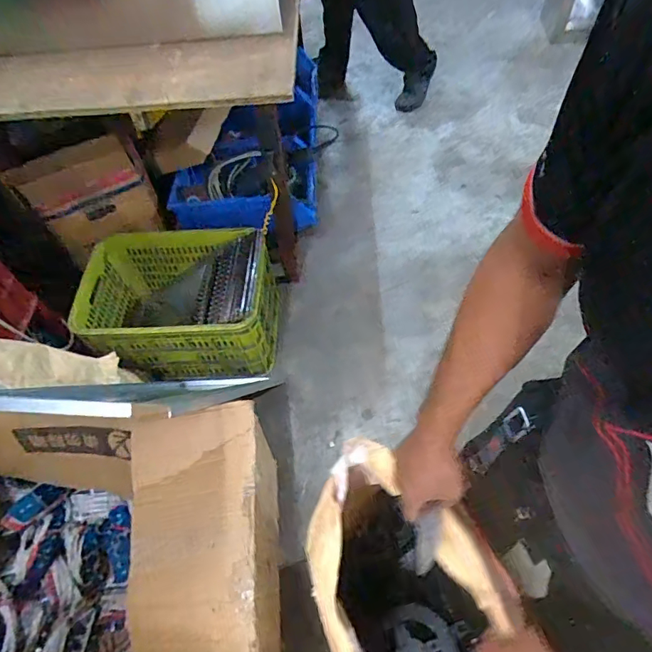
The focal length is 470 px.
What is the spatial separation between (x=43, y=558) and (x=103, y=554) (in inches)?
4.08

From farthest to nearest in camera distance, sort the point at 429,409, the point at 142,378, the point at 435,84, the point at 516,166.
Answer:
the point at 435,84 → the point at 516,166 → the point at 142,378 → the point at 429,409

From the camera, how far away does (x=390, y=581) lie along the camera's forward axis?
2.482ft

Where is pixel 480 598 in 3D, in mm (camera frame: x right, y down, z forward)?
(181, 320, 554)

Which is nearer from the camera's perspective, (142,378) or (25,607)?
(25,607)

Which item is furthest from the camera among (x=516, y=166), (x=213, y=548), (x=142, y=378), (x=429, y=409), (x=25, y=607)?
(x=516, y=166)

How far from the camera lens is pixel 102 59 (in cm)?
104.5

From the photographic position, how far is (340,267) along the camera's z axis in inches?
63.08

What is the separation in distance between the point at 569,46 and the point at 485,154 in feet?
3.055

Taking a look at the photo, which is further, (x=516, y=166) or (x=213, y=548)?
(x=516, y=166)

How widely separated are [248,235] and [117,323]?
516mm

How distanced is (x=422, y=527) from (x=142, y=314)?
3.980 feet

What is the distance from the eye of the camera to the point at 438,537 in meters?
0.571

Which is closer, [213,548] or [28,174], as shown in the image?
[213,548]

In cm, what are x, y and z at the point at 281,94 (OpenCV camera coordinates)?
(-9.3, -48.3, 98.6)

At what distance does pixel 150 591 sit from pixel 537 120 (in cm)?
224.4

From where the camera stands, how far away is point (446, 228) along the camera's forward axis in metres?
1.758

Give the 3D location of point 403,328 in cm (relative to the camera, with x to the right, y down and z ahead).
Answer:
(24.2, 0.8, 148.2)

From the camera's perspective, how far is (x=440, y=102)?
218.1cm

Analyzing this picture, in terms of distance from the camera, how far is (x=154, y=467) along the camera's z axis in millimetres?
752

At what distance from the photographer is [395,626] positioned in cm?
71.2

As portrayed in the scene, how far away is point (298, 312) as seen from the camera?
1520 millimetres

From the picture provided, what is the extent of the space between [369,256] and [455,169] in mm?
643
